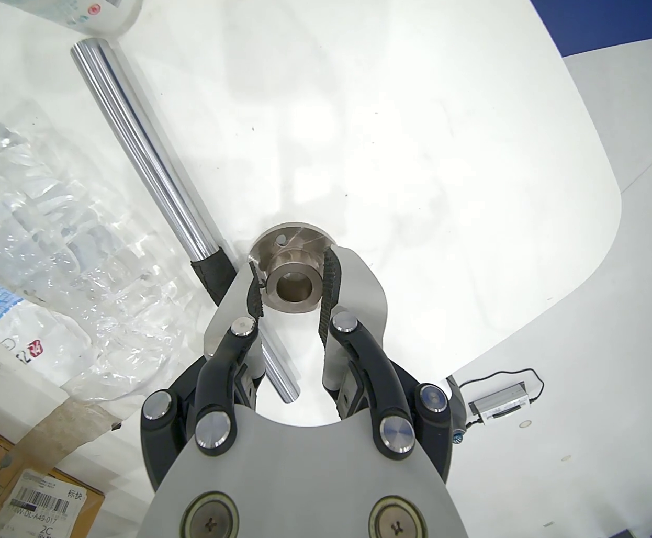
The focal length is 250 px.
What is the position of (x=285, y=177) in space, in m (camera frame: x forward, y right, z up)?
(0.128, -0.022, 0.047)

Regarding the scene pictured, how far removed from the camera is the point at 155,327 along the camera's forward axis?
12.9 centimetres

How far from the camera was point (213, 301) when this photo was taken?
0.485ft

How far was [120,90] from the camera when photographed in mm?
97

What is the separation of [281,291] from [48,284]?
10.3cm

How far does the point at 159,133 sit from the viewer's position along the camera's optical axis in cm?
11.5

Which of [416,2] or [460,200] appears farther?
[460,200]

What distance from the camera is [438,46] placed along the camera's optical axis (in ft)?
0.349

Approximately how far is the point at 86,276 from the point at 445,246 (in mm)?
187

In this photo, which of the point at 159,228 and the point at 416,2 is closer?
the point at 416,2

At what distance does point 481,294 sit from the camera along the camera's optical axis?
0.169 meters

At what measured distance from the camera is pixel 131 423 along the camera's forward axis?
214 mm

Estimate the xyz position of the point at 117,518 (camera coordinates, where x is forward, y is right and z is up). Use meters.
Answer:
(0.313, -0.292, -0.351)

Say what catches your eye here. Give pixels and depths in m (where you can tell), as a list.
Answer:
- small flanged metal bushing [293, 264]: 0.108 m
- polished steel rod [145, 149]: 0.107 m
- crumpled clear plastic water bottle [62, 238]
- white table [438, 149]: 0.127 m

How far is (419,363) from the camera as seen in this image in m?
0.195

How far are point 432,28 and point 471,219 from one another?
0.096 m

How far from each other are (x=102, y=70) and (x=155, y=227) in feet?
0.244
